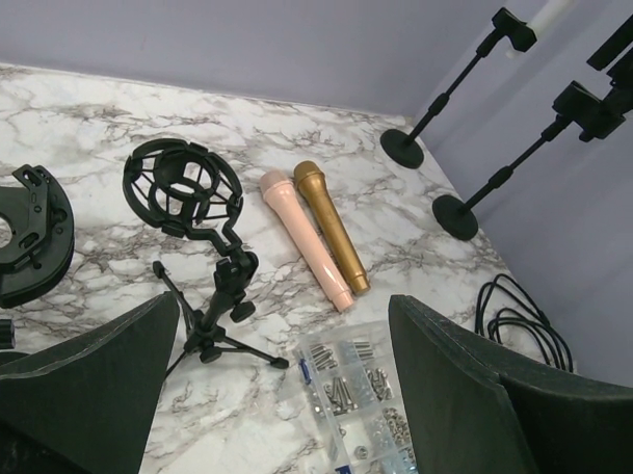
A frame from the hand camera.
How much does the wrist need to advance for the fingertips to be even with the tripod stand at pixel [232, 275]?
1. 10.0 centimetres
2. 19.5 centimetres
1.
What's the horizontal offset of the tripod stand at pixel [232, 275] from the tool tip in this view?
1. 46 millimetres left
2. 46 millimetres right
1.
